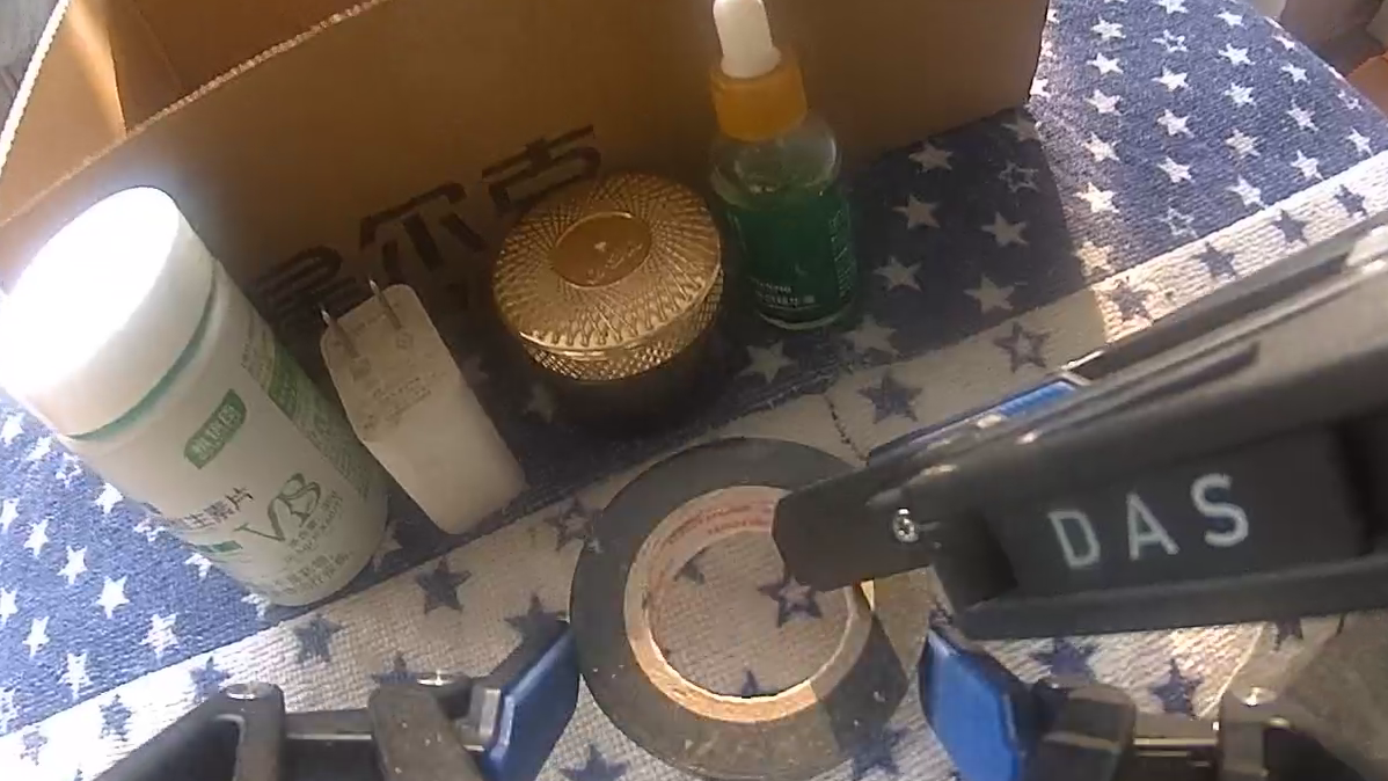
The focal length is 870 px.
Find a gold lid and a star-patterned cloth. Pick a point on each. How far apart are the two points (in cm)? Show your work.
Gold lid: pixel (610, 275), depth ≈ 21.2 cm
Star-patterned cloth: pixel (1182, 145), depth ≈ 28.2 cm
Offset in the image plane ≈ 20.9 cm
Depth offset = 28.2 - 21.2 = 7.0 cm
Total distance = sqrt(offset in the image plane^2 + depth offset^2) = sqrt(20.9^2 + 7.0^2) = 22.0 cm
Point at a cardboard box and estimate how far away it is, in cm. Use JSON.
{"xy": [436, 8], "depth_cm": 16.9}
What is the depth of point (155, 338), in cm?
14.1
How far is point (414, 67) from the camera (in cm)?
17.9
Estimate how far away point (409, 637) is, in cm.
21.4
